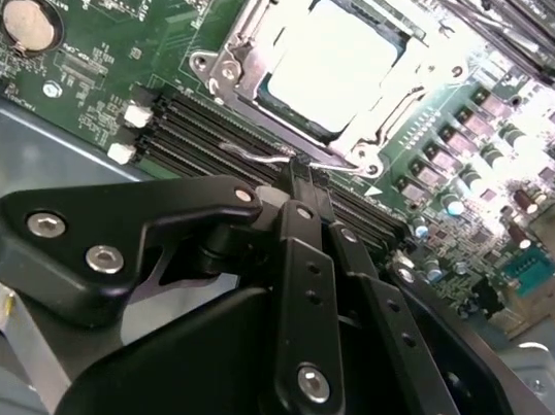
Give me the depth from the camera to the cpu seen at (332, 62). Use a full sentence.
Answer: The cpu seen at (332, 62) sits 16.7 centimetres from the camera.
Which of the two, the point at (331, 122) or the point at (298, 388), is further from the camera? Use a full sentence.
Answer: Comparing the point at (298, 388) and the point at (331, 122), the more distant object is the point at (331, 122).
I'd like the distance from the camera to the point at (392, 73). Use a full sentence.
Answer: The depth of the point at (392, 73) is 17.0 centimetres.
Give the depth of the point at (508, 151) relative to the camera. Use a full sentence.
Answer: The camera sees the point at (508, 151) at a depth of 19.4 centimetres.
